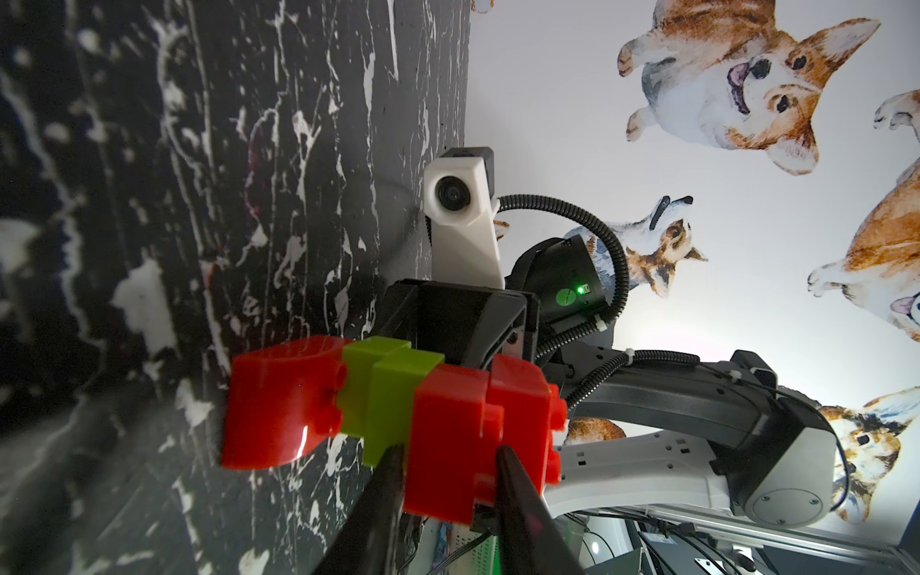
Q1. alignment move for the red brick at pixel (448, 423), in cm? Reply in plain English.
A1. Shift 0.0 cm to the left and 1.7 cm up.

